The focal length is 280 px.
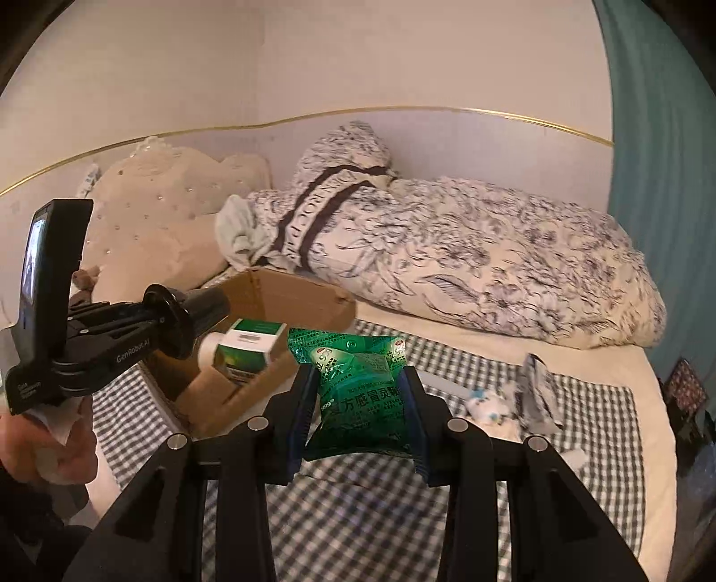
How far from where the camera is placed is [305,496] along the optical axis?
26.2cm

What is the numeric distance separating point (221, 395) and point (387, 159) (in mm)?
1030

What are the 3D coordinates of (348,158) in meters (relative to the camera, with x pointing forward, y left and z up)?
(0.846, 0.032, 0.480)

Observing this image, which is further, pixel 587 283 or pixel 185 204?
pixel 185 204

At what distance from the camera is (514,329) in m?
0.51

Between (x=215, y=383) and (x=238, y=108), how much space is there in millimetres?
1862

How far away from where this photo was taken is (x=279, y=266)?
2.780 ft

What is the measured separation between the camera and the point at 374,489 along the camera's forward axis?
275 mm

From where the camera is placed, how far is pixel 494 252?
56.1 centimetres

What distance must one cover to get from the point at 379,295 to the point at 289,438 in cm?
54.5

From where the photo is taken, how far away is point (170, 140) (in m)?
1.11

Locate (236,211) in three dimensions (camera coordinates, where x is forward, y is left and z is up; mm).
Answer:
(842, 410, 304)

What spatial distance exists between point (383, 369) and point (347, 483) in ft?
0.84

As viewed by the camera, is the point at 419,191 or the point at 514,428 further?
the point at 419,191

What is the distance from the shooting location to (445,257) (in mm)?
560

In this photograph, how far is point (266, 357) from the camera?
1.263 feet

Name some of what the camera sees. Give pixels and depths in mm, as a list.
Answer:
- green medicine packet (358, 394): 104 mm
- white toy (485, 403): 331 mm
- open cardboard box (268, 291): 487 mm
- silver pouch (534, 384): 320 mm

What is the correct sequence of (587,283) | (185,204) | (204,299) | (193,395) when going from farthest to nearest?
1. (185,204)
2. (587,283)
3. (193,395)
4. (204,299)
